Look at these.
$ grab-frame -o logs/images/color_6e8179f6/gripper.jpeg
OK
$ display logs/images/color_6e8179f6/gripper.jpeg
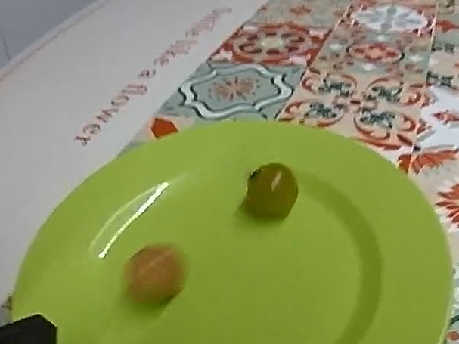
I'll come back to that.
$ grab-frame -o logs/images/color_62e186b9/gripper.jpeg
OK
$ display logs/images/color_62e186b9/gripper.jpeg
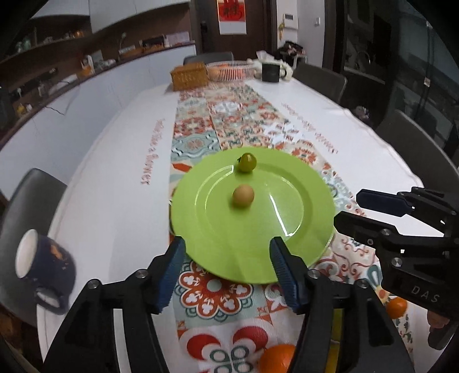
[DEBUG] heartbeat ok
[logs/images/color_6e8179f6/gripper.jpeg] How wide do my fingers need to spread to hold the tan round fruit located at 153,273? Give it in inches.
1.2

